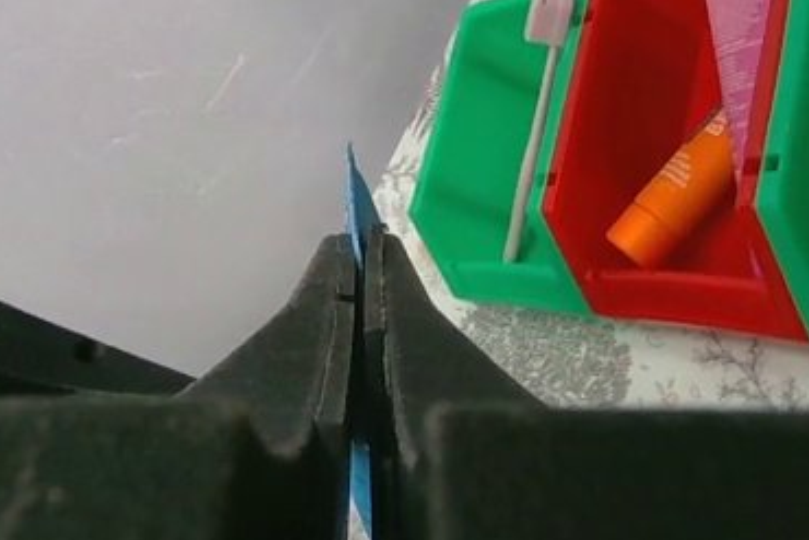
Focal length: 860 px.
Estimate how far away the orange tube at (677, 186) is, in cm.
39.4
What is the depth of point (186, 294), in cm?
76.9
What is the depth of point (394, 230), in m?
0.694
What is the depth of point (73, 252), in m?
0.721
